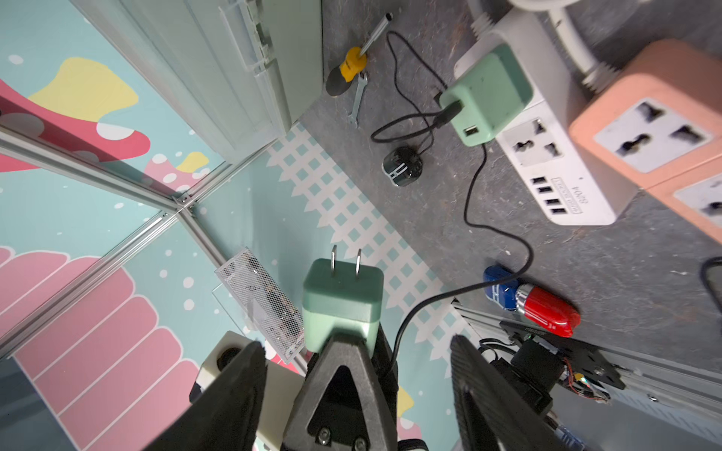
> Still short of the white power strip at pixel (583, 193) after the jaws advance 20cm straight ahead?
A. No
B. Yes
A
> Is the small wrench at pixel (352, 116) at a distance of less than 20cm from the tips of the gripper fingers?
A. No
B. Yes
A
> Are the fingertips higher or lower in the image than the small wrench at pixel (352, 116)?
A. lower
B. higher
A
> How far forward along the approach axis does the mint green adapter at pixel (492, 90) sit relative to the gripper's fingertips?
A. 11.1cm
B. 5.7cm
A
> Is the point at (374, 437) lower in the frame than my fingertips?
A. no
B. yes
B
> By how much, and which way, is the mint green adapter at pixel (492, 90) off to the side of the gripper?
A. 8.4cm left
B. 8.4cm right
B
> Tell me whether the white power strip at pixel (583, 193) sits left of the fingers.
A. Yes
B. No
B
